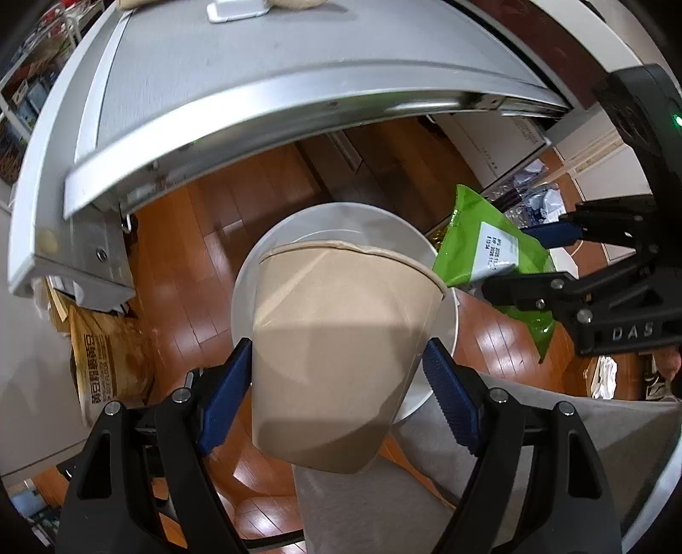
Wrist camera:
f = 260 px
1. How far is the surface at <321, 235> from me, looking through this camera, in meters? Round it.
0.36 m.
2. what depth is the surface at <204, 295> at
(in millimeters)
724 mm.
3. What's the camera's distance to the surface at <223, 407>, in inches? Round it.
3 in.
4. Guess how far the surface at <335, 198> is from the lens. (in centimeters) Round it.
78 cm.
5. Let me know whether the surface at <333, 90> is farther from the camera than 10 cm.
No.
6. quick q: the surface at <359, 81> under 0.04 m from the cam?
No.
